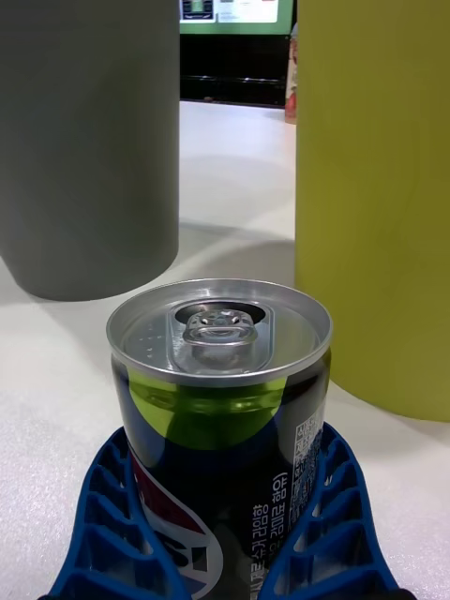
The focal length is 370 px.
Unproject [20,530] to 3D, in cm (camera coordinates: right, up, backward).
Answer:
(-9.2, -10.4, -16.6)

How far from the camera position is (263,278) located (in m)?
0.321

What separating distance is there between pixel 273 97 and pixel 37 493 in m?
3.957

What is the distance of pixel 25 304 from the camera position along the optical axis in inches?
11.77

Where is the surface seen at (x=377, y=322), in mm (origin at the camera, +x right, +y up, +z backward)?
(77, -9, -180)

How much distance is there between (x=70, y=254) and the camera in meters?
0.271

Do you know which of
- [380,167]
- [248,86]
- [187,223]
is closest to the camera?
[380,167]

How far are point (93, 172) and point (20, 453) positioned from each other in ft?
0.569

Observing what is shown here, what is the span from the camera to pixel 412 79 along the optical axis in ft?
0.376

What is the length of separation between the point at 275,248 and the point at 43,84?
23.2 cm

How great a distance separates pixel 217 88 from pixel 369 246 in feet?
13.310

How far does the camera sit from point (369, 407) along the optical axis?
21.7 cm

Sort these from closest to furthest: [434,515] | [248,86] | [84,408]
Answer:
1. [434,515]
2. [84,408]
3. [248,86]

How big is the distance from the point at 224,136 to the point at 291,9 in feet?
10.935

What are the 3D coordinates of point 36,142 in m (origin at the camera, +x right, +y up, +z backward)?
(-0.109, 0.095, -0.215)

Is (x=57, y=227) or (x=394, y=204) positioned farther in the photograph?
(x=57, y=227)

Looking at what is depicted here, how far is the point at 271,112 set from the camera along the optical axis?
2.686 ft

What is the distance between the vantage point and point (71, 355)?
9.98 inches

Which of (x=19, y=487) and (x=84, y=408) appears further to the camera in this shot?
(x=84, y=408)

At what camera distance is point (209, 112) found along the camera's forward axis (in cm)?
82.9

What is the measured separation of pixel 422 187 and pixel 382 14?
0.056 m

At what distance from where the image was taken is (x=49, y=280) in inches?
11.29

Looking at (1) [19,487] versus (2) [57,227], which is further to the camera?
(2) [57,227]
